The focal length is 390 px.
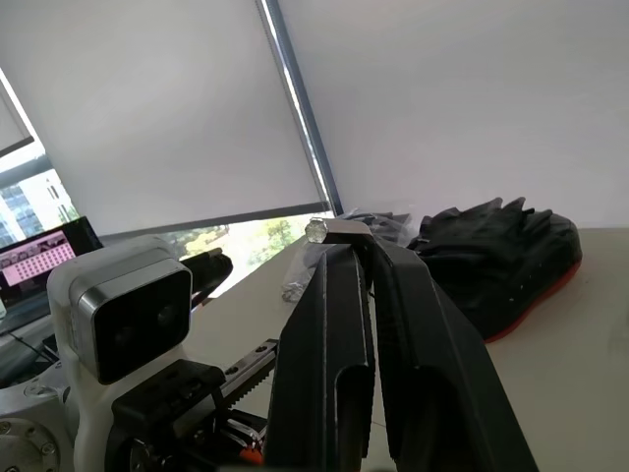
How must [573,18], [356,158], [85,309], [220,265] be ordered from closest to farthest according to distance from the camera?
[85,309] → [220,265] → [573,18] → [356,158]

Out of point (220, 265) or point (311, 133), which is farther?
point (311, 133)

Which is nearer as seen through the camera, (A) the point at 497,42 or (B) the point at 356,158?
(A) the point at 497,42

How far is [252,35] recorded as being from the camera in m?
0.881

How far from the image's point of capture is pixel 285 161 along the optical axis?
98.8cm

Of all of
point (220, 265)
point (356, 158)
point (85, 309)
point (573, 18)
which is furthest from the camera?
point (356, 158)

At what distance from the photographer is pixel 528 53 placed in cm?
60.3

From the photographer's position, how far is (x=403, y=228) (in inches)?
28.22

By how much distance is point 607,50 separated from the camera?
560 millimetres

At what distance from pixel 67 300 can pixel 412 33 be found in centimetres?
72.7

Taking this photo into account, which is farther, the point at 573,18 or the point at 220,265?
the point at 573,18

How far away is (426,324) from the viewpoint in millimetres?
65

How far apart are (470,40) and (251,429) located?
0.694 meters

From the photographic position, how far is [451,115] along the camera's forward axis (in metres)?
0.725

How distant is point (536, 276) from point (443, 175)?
1.295 ft

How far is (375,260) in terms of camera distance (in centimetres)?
8.8

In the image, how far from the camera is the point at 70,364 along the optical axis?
141 mm

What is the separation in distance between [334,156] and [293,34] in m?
0.280

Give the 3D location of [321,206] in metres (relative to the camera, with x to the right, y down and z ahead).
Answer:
(0.024, -0.071, 0.988)

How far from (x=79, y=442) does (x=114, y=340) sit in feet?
0.153

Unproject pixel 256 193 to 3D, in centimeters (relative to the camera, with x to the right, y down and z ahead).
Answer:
(-15.6, -11.6, 108.2)

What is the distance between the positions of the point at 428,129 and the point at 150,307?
0.723 meters

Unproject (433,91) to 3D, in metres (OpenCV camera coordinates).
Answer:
(0.226, -0.267, 0.724)
